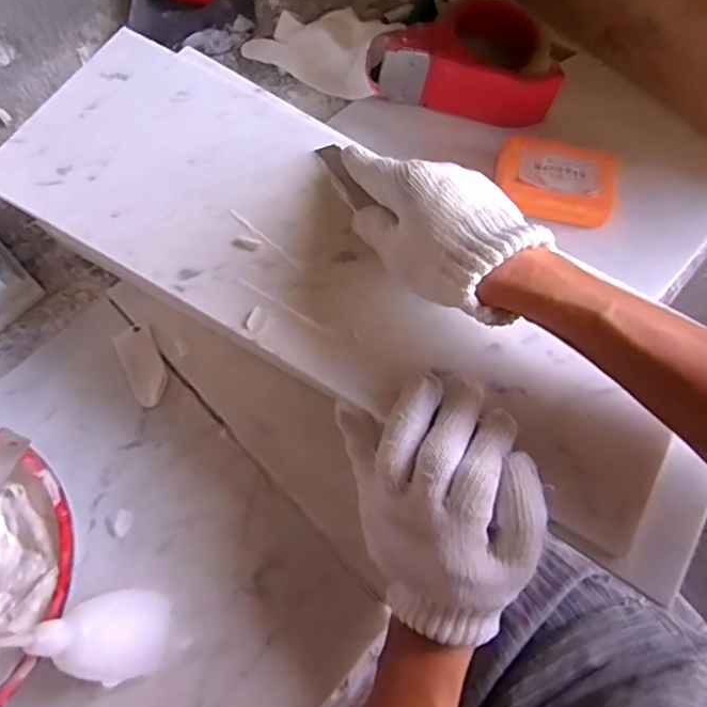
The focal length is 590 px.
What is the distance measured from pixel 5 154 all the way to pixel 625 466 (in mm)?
431

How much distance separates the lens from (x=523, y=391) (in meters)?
0.353

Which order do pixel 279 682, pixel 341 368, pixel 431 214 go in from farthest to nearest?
pixel 279 682 → pixel 341 368 → pixel 431 214

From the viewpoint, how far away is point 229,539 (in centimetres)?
41.1

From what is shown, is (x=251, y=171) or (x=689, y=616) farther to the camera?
(x=689, y=616)

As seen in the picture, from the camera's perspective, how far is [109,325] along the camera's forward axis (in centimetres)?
44.5

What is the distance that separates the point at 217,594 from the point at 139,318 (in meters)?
0.195

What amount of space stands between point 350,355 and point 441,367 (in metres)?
0.054

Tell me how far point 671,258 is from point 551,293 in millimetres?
259

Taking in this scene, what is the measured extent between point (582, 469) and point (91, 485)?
1.033ft

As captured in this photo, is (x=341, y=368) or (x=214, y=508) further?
(x=214, y=508)

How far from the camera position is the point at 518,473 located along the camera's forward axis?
1.057ft

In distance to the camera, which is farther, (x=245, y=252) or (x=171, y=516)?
(x=171, y=516)

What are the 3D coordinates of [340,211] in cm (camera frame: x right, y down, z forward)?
(-0.8, -9.4, 38.0)

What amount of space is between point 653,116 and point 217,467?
1.614 feet

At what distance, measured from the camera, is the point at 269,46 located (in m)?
0.518

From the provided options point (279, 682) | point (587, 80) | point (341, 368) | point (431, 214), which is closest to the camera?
point (431, 214)

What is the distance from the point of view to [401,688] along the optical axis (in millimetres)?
353

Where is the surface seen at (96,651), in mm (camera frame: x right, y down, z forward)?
(-138, 157, 353)

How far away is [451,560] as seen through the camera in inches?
12.35

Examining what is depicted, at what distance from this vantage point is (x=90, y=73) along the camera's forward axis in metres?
0.407

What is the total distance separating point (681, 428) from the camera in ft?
0.992

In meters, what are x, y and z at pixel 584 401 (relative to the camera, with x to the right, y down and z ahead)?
(0.137, 0.026, 0.350)
